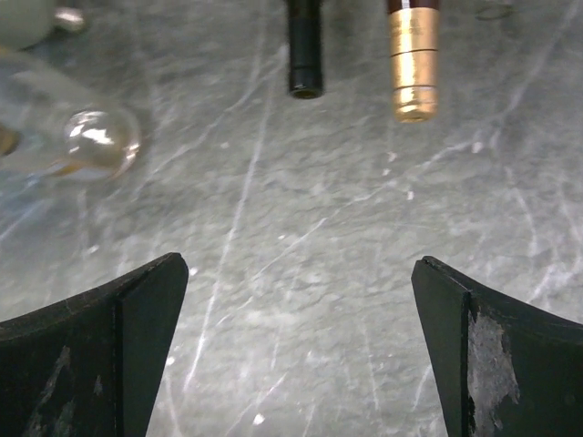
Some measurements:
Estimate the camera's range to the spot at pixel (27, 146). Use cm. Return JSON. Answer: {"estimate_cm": 31.6}
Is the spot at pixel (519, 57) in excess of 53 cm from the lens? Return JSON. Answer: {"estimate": false}
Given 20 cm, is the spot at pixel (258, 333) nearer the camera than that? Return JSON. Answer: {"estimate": false}
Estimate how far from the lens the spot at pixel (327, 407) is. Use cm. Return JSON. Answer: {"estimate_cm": 37.7}
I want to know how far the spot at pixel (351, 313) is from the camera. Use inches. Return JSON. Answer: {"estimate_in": 14.7}
